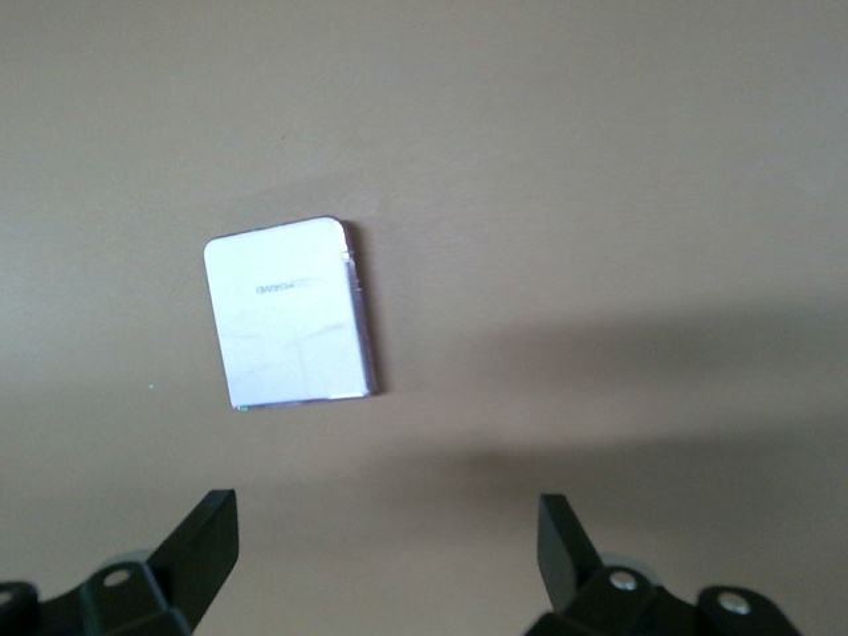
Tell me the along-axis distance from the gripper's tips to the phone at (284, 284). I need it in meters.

0.09

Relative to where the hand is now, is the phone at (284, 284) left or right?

left

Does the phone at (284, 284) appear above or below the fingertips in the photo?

above

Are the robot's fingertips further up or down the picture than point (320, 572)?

up

